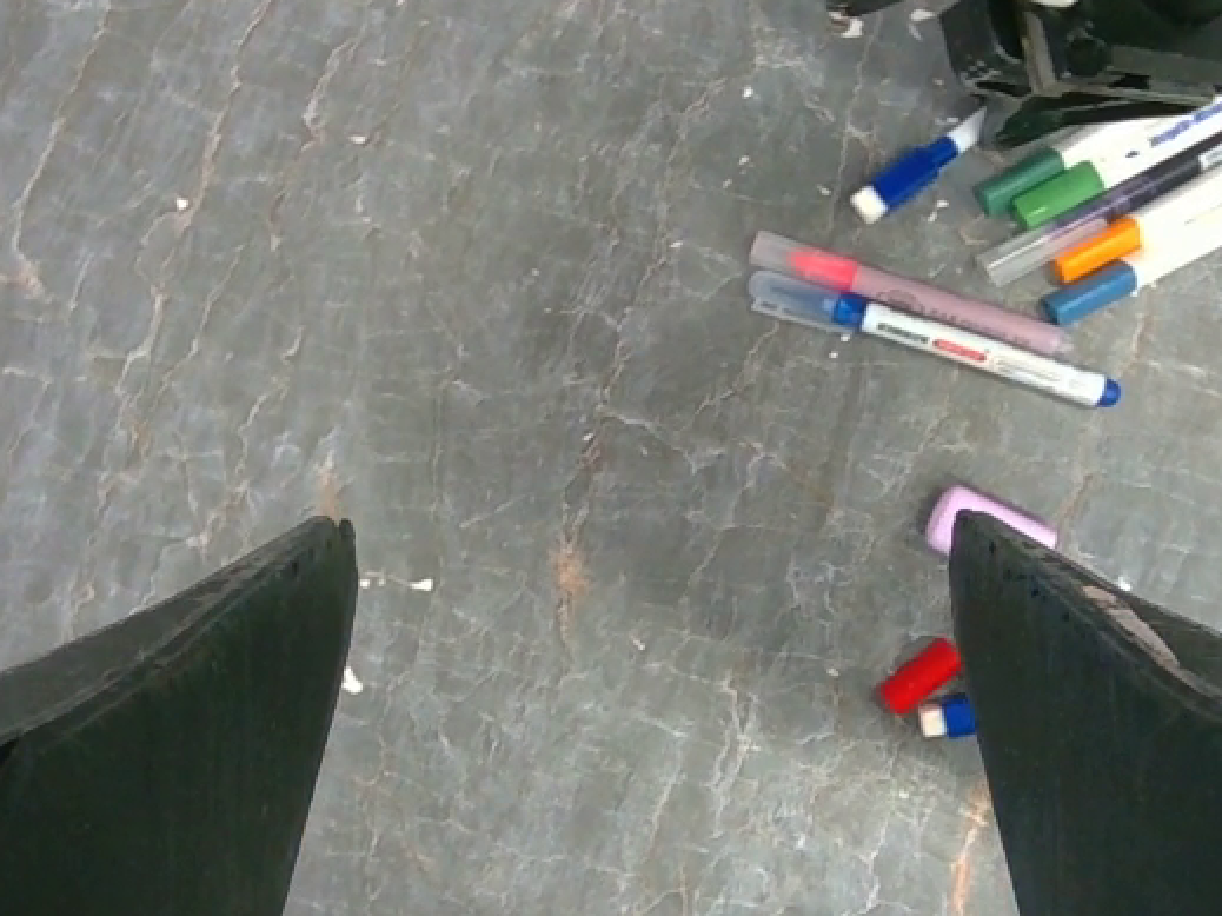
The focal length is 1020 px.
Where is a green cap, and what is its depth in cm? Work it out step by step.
Pixel: (1037, 170)
Endpoints: (981, 203), (1058, 157)
Span in the image = √((1058 - 981)² + (203 - 157)²) = 90 px
Physical span ≈ 3.1 cm
Distance from the camera = focal length · physical span / span in the image = 1020 · 3.1 / 90 = 35.1 cm
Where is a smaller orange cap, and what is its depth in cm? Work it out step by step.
Pixel: (1119, 241)
Endpoints: (1054, 272), (1138, 228)
Span in the image = √((1138 - 1054)² + (272 - 228)²) = 95 px
Physical span ≈ 3.2 cm
Distance from the camera = focal length · physical span / span in the image = 1020 · 3.2 / 95 = 34.4 cm
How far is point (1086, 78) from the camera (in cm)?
24.7
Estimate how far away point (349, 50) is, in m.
0.408
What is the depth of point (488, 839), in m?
0.382
